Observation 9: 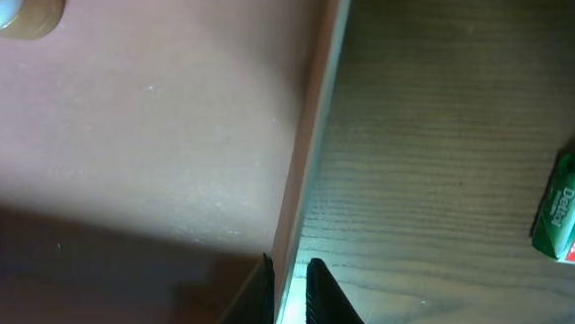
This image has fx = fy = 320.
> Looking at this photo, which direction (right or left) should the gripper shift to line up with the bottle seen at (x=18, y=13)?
left
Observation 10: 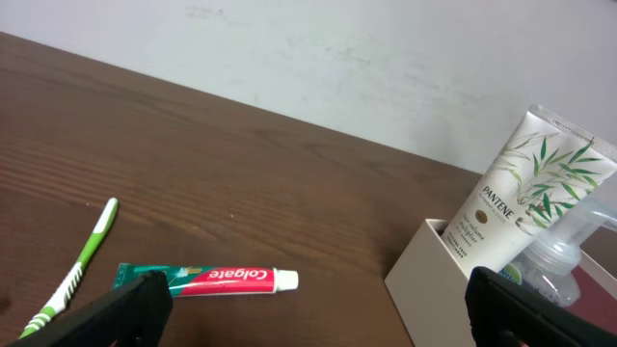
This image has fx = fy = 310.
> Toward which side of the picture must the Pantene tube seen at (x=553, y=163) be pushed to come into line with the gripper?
left
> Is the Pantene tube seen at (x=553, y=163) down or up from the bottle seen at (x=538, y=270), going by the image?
up
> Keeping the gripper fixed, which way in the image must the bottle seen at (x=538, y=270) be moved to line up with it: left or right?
left
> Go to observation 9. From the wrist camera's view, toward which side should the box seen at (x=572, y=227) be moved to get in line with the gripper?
left
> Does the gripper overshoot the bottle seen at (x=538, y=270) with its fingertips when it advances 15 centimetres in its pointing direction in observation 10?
yes
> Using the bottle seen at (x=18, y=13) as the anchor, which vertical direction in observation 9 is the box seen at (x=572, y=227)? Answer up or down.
down
